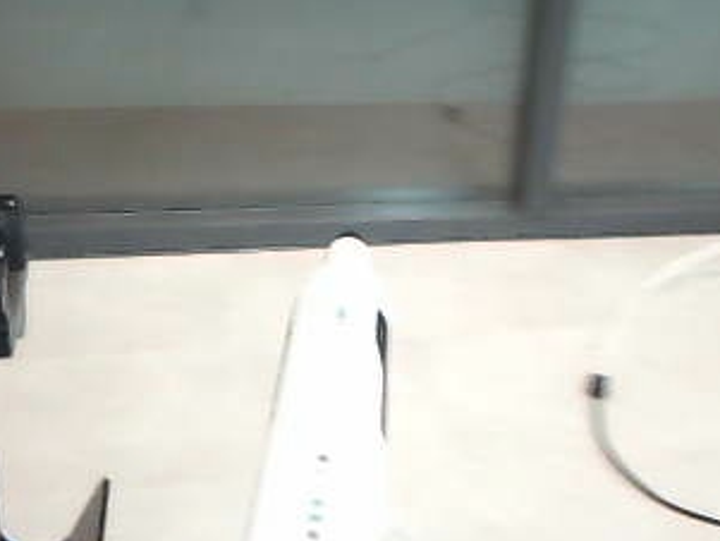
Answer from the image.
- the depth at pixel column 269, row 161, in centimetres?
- Roughly 191.9 centimetres.
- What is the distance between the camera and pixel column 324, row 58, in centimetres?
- Roughly 183.5 centimetres.
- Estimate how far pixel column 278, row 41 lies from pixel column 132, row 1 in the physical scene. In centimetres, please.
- Roughly 24.5 centimetres.
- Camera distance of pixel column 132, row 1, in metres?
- Roughly 1.722 metres.
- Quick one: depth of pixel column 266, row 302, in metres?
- Roughly 1.845 metres.
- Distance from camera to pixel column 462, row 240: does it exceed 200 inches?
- Nope.
